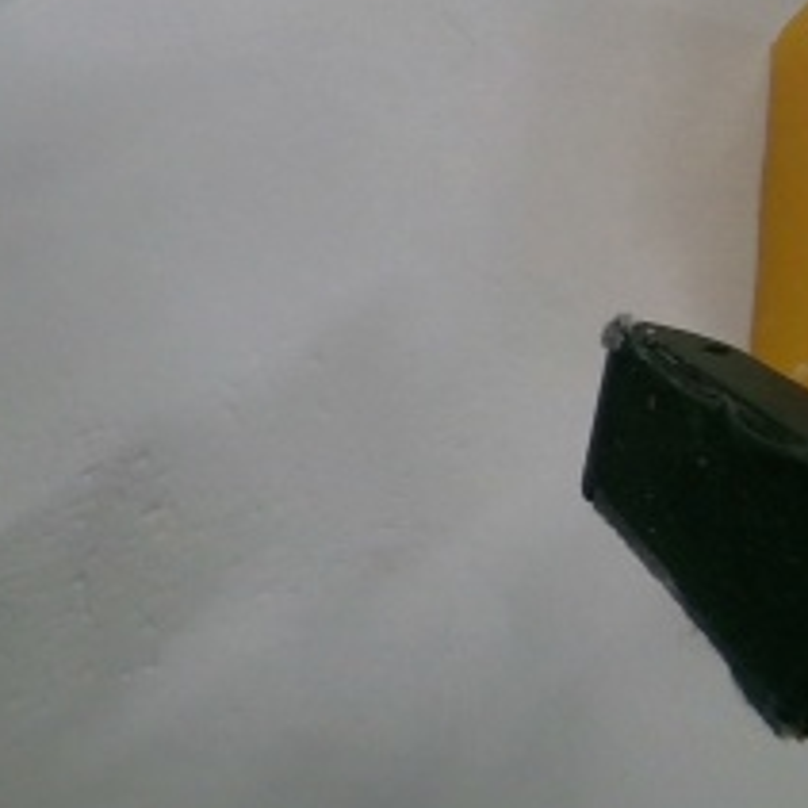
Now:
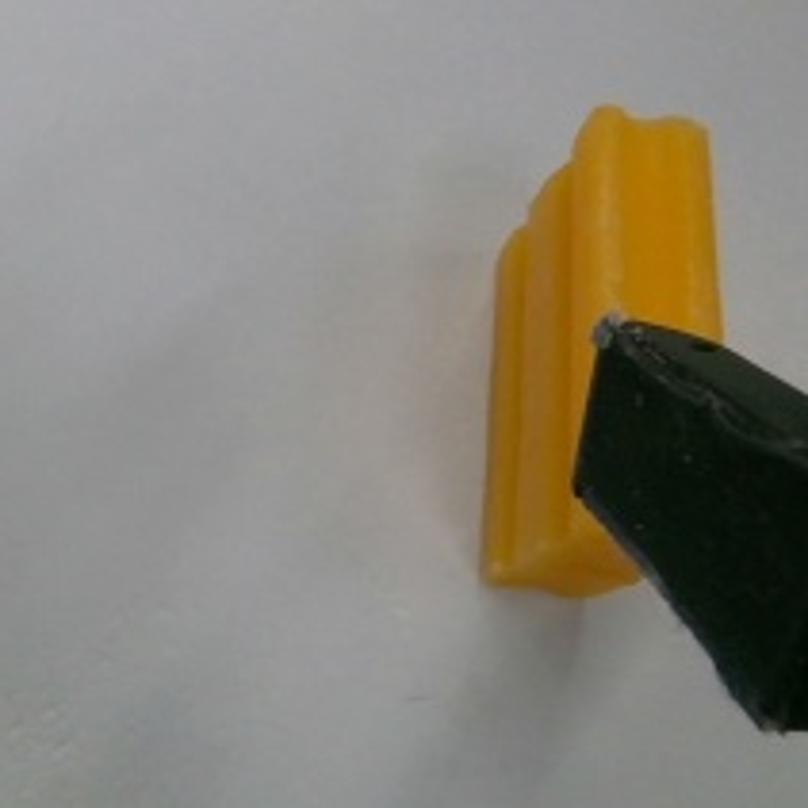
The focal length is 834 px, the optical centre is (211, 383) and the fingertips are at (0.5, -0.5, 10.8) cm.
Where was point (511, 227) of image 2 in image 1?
[792, 12]
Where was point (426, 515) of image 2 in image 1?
[677, 309]
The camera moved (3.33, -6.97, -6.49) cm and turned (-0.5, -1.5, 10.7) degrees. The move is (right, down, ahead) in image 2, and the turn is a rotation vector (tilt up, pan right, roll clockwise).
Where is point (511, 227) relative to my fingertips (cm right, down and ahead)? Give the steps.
Match in image 1: (792, 12)
Lens distortion: small
With the camera's turn undone = (792, 12) rotated by (0.5, 1.5, -10.7) degrees = (745, -109)
Parallax in y = -109 - 227 = -336 px
Pixels from centre = -109 - 383 = -492 px
Depth = (focal length · move down - pixels from centre · move ahead) / parallax = (834 · (-6.97) - (-492) · (-6.49)) / (-336) = (-5812.98 - 3193.08) / (-336) = -9006.06 / (-336) = 26.8 cm
Right of the camera = (x - centre x) · depth / focal length = (511 - 211) · 26.8 / 834 = 9.6 cm
Down from the camera = (y - centre y) · depth / focal length = (227 - 383) · 26.8 / 834 = -5.0 cm
From the fingertips = (right, down, depth) - fingertips = (9.6, -5.0, 26.8) - (0.5, -0.5, 10.8) = (9.1, -4.5, 16.0) cm
Between the fingers? no
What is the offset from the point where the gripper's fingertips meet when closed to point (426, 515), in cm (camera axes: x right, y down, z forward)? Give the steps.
Match in image 1: (677, 309)
Lens distortion: small
With the camera's turn undone = (677, 309) rotated by (0.5, 1.5, -10.7) degrees = (684, 212)
Parallax in y = 212 - 515 = -303 px
Pixels from centre = 212 - 383 = -171 px
Depth = (focal length · move down - pixels from centre · move ahead) / parallax = (834 · (-6.97) - (-171) · (-6.49)) / (-303) = (-5812.98 - 1109.79) / (-303) = -6922.77 / (-303) = 22.8 cm
Right of the camera = (x - centre x) · depth / focal length = (426 - 211) · 22.8 / 834 = 5.9 cm
Down from the camera = (y - centre y) · depth / focal length = (515 - 383) · 22.8 / 834 = 3.6 cm
From the fingertips = (right, down, depth) - fingertips = (5.9, 3.6, 22.8) - (0.5, -0.5, 10.8) = (5.4, 4.1, 12.0) cm
Between the fingers? no
